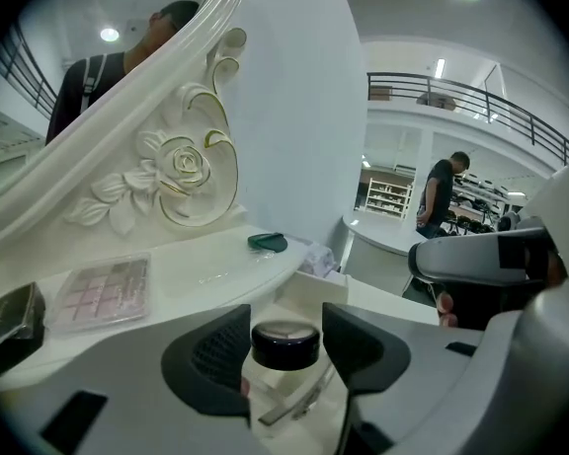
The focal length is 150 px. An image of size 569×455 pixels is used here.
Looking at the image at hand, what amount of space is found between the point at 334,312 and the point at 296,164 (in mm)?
406

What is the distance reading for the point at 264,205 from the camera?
350 mm

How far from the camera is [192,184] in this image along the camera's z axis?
0.160m

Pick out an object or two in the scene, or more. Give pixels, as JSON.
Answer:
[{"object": "black lid", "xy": [284, 345]}]

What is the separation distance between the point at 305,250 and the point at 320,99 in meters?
0.534

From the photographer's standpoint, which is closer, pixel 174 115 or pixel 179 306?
pixel 179 306

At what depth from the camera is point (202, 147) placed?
17.0 centimetres

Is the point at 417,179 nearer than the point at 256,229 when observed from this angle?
No

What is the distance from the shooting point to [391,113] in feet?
7.134

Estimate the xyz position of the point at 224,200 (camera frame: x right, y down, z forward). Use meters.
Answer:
(-0.090, -0.041, 0.218)

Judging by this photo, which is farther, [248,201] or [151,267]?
[248,201]

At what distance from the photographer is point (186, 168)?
0.483 feet

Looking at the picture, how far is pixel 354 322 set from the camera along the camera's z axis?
7.2cm

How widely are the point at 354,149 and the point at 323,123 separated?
2.019 feet

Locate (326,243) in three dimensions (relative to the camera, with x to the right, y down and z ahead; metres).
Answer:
(0.247, 0.092, 0.857)

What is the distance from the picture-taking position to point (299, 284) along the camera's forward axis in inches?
7.88

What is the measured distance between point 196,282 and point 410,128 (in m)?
3.855

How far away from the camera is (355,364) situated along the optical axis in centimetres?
6.2
